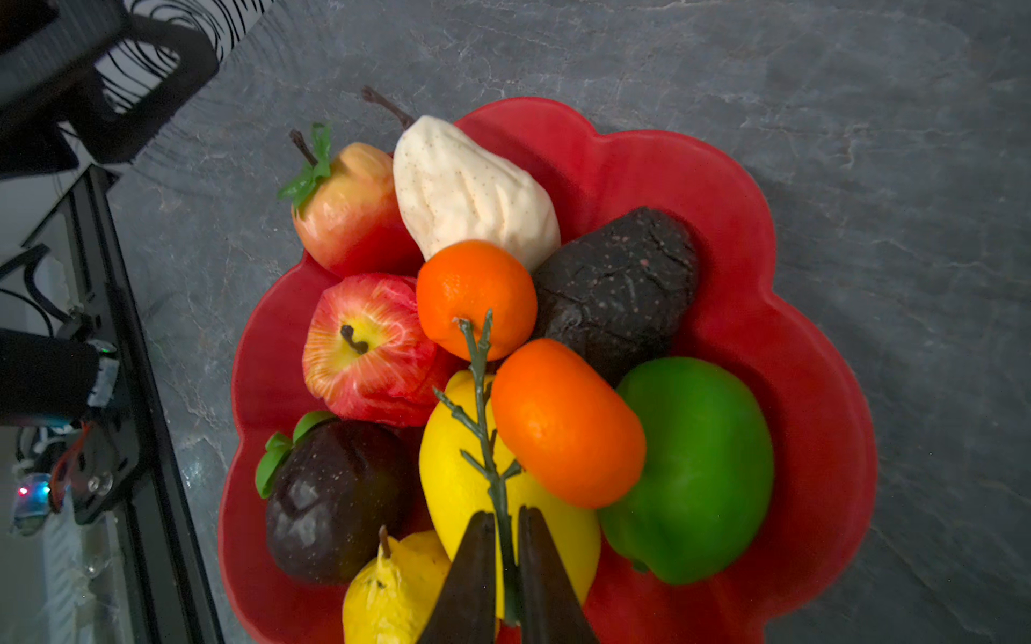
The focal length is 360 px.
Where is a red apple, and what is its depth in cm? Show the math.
Location: (374, 365)
Edge pixels: (307, 337), (459, 360)
Size in the image = sqrt((459 - 307)**2 + (360 - 337)**2) = 154 px
True size ~ 6.2 cm
Depth = focal length * true size / size in the image = 360 * 6.2 / 154 = 14.5 cm
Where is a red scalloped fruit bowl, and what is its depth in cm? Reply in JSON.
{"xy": [603, 175], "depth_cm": 16.1}
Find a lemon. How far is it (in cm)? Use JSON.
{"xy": [452, 484], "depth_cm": 12.1}
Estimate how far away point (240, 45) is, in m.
0.403
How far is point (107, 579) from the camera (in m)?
0.242
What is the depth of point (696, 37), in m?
0.209
